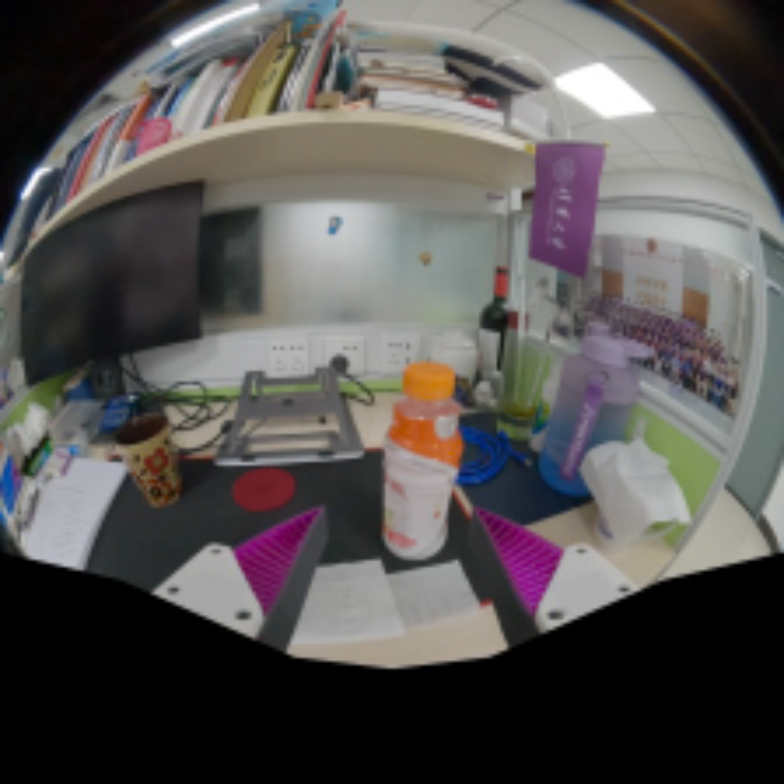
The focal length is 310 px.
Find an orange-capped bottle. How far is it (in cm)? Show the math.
Location: (421, 481)
Endpoints: (383, 460), (460, 460)
Size in the image = 460 - 383 = 77 px
True size ~ 5.9 cm
Depth = focal length * true size / size in the image = 310 * 5.9 / 77 = 23.8 cm
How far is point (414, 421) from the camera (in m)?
0.22
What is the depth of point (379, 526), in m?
0.32
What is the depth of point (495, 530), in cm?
11.5
